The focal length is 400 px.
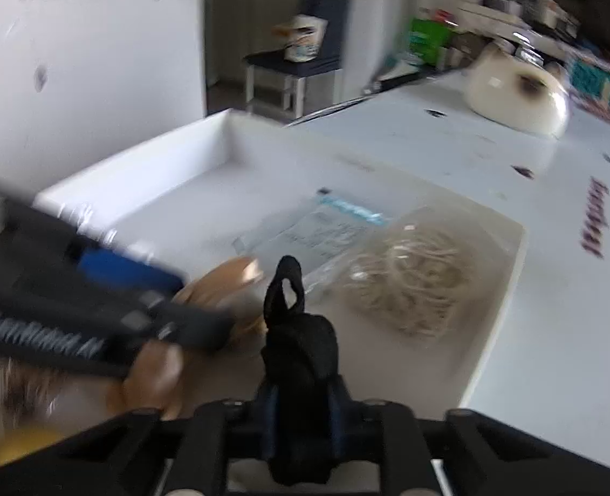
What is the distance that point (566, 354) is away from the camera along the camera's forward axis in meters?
0.221

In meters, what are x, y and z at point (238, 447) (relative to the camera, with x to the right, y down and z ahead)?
(-0.016, 0.046, 0.084)

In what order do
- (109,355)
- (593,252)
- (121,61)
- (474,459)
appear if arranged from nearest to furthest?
1. (474,459)
2. (109,355)
3. (593,252)
4. (121,61)

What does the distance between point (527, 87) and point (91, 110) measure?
3.775 ft

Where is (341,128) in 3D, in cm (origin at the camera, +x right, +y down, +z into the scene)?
(4.3, -14.3, 46.6)

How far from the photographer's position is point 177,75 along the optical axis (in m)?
1.268

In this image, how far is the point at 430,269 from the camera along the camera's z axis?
227 mm

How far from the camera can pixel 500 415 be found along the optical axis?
0.187 meters

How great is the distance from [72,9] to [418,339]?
1200 mm

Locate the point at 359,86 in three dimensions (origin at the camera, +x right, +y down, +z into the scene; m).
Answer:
(0.308, -0.931, 2.159)

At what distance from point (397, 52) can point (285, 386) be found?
8.028ft

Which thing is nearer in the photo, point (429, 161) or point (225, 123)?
point (225, 123)

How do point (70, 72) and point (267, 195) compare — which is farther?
point (70, 72)

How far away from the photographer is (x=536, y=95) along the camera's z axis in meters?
0.511

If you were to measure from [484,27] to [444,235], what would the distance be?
1.957 metres

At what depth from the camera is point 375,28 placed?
194.0 cm

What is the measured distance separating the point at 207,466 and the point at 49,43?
3.984 ft

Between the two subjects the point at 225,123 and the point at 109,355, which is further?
the point at 225,123

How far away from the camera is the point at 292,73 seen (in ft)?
6.184

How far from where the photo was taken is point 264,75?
2513 mm

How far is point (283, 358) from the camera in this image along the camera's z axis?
0.400ft

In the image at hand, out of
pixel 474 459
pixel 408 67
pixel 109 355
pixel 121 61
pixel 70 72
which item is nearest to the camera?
pixel 474 459

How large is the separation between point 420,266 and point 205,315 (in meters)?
0.129
